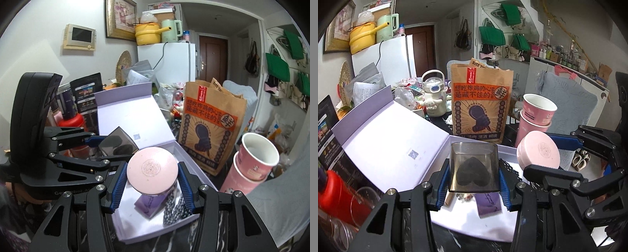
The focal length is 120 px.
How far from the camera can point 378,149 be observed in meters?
0.204

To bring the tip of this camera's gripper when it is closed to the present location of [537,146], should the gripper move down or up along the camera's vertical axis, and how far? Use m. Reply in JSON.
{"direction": "up", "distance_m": 0.020}

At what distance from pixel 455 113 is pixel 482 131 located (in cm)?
9.2

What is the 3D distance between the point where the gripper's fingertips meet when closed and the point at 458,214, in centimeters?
16.7

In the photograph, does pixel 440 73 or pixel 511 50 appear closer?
pixel 440 73

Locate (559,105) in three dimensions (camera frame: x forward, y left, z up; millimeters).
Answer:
(639, -591, 172)

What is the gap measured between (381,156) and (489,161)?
239 mm

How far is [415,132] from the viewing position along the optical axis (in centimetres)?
28.0

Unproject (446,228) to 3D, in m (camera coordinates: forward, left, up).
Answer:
(0.184, 0.055, -0.204)

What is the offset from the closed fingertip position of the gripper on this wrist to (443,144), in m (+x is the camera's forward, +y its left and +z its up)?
(0.169, 0.073, 0.001)

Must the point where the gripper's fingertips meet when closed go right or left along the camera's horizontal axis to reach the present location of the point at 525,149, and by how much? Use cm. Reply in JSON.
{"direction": "right", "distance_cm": 4.8}

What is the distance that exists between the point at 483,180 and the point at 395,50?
0.978 meters

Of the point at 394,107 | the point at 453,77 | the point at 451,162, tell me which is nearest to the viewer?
the point at 451,162

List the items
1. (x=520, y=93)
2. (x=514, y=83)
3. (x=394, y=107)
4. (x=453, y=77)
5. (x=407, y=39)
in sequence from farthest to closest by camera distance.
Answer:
(x=514, y=83) > (x=520, y=93) > (x=407, y=39) > (x=394, y=107) > (x=453, y=77)

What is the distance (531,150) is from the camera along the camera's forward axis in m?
0.098

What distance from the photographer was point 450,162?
0.095 meters

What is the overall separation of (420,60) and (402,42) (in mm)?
2945

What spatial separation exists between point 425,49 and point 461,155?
3928 millimetres

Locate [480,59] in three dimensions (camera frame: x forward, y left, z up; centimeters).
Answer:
(168.5, -13.4, 116.1)

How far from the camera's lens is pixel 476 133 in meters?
0.341

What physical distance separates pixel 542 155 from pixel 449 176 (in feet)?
0.283

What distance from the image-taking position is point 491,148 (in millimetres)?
102

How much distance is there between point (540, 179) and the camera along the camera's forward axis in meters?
0.082

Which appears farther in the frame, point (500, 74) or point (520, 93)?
point (520, 93)

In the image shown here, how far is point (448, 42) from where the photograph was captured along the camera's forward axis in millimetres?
2249

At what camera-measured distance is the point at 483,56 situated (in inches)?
62.40
